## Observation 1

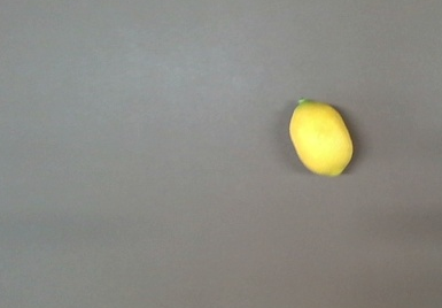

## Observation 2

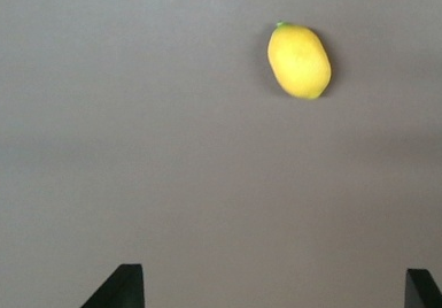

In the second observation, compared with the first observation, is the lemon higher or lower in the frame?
higher
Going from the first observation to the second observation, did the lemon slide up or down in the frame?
up
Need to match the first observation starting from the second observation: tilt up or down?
up
